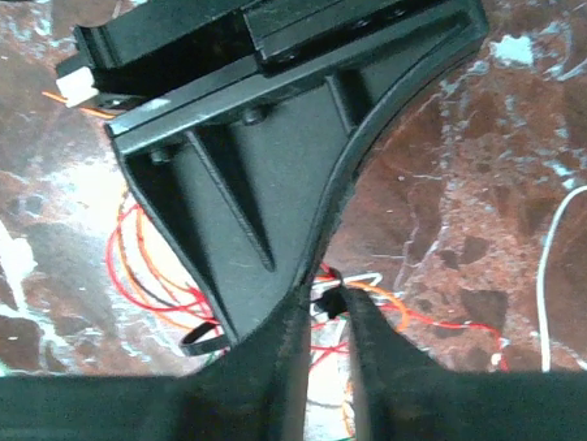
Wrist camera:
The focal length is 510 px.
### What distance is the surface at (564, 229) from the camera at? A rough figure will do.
roughly 245 mm

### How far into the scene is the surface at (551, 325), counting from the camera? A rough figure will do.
roughly 253 mm

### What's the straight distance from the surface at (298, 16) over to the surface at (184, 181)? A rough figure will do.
roughly 62 mm

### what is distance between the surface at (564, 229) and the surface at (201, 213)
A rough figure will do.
roughly 186 mm

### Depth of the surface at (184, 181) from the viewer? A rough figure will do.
roughly 152 mm

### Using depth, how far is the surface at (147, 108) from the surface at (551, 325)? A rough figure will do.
roughly 223 mm

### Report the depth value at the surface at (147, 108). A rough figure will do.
roughly 135 mm

